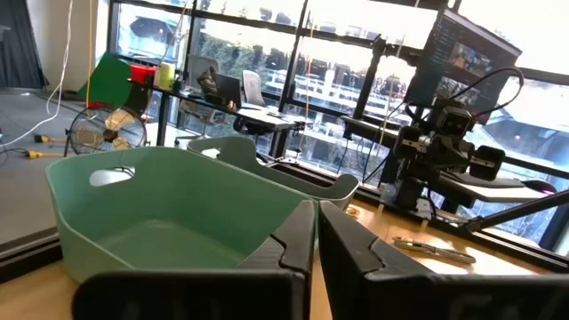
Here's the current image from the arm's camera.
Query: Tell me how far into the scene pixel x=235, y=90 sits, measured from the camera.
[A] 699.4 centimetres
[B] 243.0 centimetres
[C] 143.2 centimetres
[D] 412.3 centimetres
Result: B
